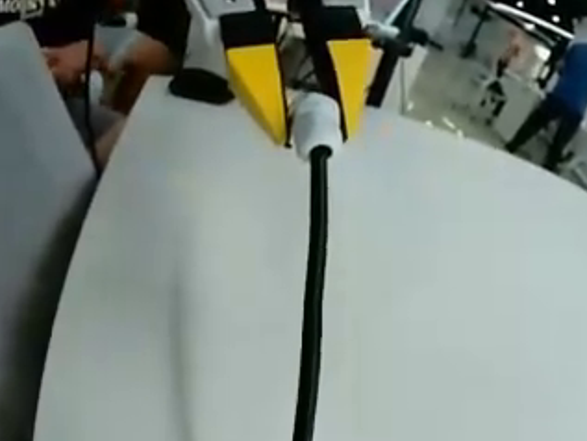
Operator: How far does the camera sit from the spot at [230, 332]?
1: 73 cm 2: 41 cm 3: 23 cm
Robot: 3
Operator: How far does the camera sit from the spot at [534, 104]?
1: 225 cm 2: 327 cm
Robot: 2
Operator: How far does the camera sit from the spot at [58, 321]?
1: 20 cm 2: 96 cm 3: 44 cm
Robot: 1
Operator: How far does the camera sit from the spot at [187, 258]?
1: 27 cm 2: 58 cm 3: 124 cm 4: 13 cm
Robot: 1
Operator: How far does the camera sit from the spot at [360, 440]?
1: 169 cm 2: 19 cm 3: 82 cm 4: 40 cm
Robot: 2
Operator: How far does the camera sit from the spot at [504, 143]?
1: 364 cm 2: 633 cm 3: 1101 cm
Robot: 1
